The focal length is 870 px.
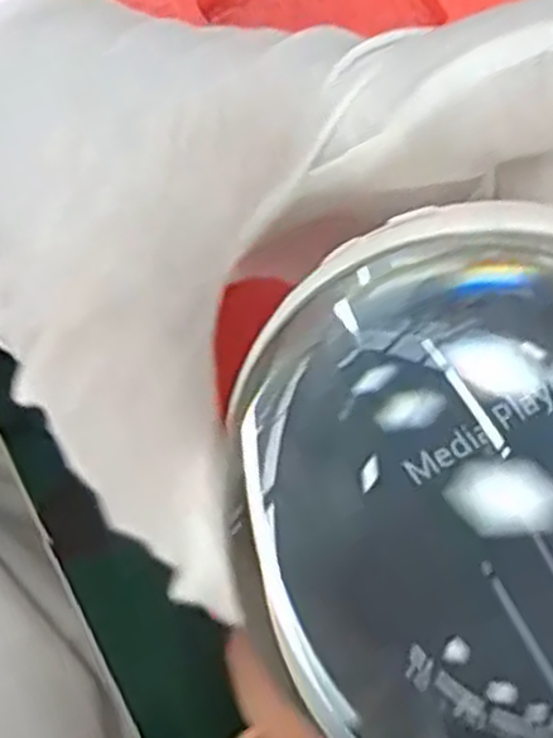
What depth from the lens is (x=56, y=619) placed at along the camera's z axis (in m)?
0.351

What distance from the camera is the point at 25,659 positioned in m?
0.332

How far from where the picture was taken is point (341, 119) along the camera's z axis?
0.120 meters

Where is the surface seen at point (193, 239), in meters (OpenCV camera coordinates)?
(-0.012, -0.020, 0.130)

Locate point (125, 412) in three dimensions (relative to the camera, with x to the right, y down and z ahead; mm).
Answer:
(-21, 5, 132)

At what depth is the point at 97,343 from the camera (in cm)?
13.1

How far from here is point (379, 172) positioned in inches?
4.80

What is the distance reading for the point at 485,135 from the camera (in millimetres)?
117

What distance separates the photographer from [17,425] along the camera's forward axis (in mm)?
288

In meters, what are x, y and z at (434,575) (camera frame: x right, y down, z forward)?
(0.020, 0.024, 0.112)

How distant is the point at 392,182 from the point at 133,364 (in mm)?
46

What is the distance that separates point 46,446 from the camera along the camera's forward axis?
28.9 centimetres

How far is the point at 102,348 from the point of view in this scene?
131 millimetres
